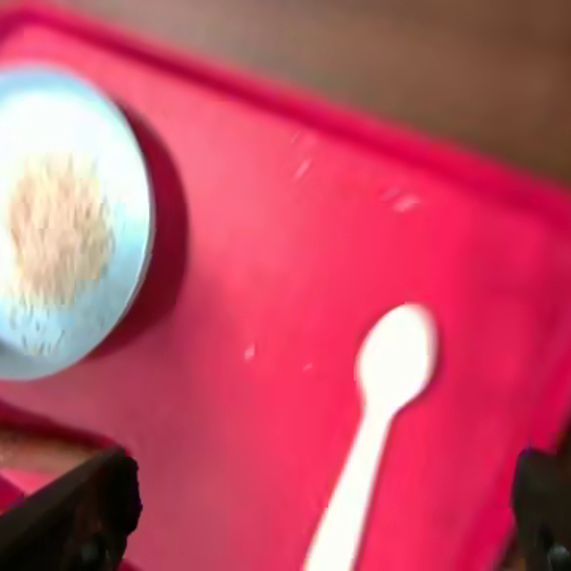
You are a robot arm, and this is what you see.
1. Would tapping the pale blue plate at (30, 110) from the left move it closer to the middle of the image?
yes
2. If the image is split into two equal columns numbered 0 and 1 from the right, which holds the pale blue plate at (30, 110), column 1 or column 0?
column 1
